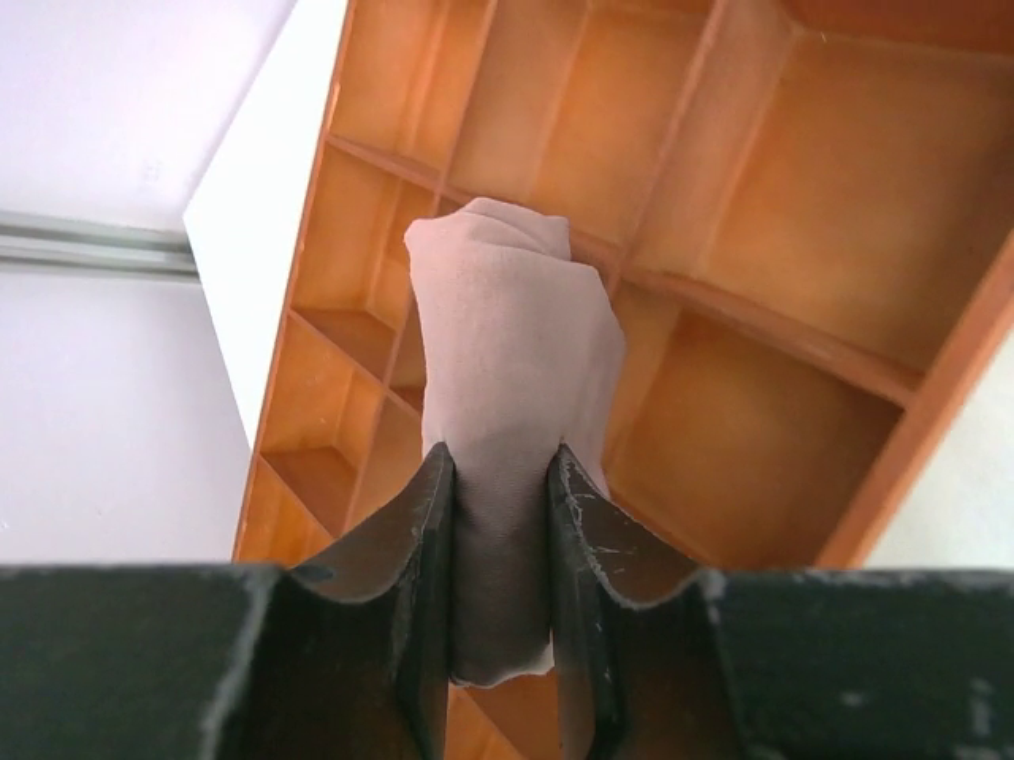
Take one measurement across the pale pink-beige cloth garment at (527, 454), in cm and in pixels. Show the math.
Actual size ≈ 10.0 cm
Endpoints: (507, 204), (546, 669)
Apparent size = √((546 - 507)² + (669 - 204)²) = 467 px
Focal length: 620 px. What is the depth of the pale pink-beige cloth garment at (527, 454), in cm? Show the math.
Distance from the camera = focal length · actual size / apparent size = 620 · 10.0 / 467 = 13.3 cm
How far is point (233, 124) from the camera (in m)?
0.43
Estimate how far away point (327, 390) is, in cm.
33.9
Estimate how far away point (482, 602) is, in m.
0.12
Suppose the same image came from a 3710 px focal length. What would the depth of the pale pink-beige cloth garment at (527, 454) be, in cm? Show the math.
Distance from the camera = focal length · actual size / apparent size = 3710 · 10.0 / 467 = 79.4 cm
